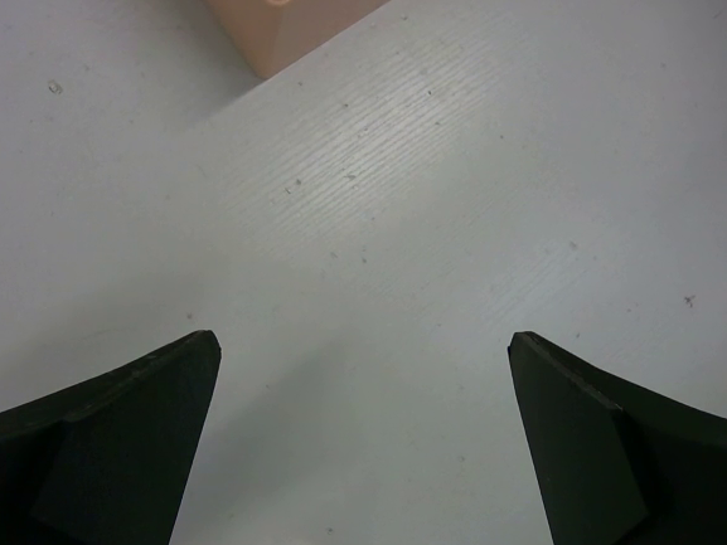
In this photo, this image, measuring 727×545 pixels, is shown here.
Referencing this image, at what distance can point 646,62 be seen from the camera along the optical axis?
0.33 metres

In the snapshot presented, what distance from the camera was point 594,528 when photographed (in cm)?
9.0

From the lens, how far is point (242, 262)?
0.27m

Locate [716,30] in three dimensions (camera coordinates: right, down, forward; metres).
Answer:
(0.252, -0.173, 0.344)

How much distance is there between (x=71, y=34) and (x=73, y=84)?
24 mm

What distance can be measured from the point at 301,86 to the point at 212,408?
185mm

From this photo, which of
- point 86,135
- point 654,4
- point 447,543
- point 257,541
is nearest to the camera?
point 86,135

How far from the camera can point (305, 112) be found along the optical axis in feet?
0.91

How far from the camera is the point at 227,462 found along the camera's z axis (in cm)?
27.5

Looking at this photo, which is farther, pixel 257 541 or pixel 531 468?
pixel 531 468

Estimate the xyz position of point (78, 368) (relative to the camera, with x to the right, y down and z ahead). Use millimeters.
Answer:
(-146, 49, 256)

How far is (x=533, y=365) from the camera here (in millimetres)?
128

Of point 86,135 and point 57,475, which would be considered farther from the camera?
point 86,135

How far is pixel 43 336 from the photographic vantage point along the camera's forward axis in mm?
251

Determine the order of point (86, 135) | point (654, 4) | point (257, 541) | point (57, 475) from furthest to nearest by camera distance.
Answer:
point (654, 4) > point (257, 541) > point (86, 135) > point (57, 475)

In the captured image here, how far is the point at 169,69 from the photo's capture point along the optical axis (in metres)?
0.26

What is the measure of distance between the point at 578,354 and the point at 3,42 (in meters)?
0.37

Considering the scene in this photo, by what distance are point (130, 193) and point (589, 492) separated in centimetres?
24.8

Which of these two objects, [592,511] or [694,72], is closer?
[592,511]

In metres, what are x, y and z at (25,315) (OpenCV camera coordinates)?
(-0.168, 0.021, 0.249)

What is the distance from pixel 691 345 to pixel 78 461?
39.6 cm

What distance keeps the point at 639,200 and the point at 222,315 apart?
0.29m

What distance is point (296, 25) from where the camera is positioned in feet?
0.72
